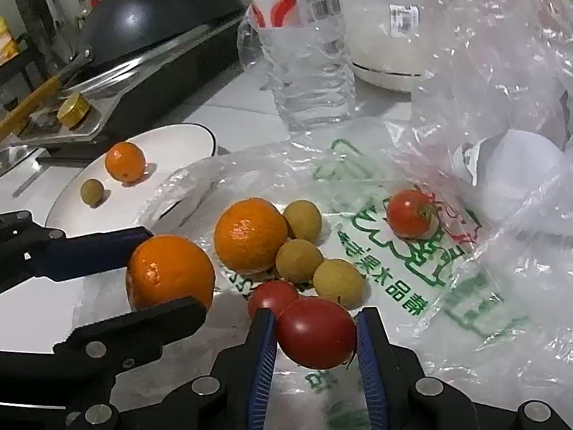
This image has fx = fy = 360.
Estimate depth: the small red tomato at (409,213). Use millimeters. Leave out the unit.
202
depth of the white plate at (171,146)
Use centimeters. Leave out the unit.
33.1
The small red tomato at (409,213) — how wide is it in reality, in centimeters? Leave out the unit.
2.9
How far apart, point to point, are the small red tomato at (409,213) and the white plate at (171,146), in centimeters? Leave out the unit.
24.4
